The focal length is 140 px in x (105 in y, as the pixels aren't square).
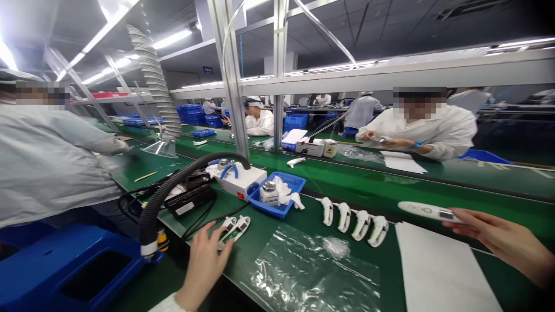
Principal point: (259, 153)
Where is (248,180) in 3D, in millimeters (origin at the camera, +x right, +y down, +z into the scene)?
(-38, 125, 477)

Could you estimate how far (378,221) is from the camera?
14.78 inches

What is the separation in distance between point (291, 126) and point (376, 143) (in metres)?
2.52

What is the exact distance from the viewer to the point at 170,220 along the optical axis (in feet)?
1.46

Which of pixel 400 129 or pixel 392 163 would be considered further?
pixel 400 129

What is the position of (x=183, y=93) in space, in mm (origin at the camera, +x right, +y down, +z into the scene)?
(-347, -370, 623)

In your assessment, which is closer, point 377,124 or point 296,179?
point 296,179

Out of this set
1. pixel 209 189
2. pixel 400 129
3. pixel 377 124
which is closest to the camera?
pixel 209 189

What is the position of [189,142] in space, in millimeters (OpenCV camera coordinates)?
(-637, -140, 1243)

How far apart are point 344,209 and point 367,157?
0.57 meters

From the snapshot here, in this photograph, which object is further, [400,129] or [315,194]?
[400,129]

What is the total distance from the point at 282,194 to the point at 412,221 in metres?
0.37

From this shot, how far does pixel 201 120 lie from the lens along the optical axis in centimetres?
541.8

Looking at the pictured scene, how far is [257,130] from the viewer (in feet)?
4.25

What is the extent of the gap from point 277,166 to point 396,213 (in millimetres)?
666

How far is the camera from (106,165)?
87.6cm

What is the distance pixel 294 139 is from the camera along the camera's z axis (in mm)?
1031

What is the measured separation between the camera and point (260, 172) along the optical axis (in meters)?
0.52

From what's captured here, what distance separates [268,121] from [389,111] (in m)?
0.86

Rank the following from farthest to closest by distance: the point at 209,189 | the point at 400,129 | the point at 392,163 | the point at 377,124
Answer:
1. the point at 377,124
2. the point at 400,129
3. the point at 392,163
4. the point at 209,189

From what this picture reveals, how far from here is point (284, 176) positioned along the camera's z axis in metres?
0.56

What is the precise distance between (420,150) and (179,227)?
120.0cm

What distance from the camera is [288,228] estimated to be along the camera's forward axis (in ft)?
1.29
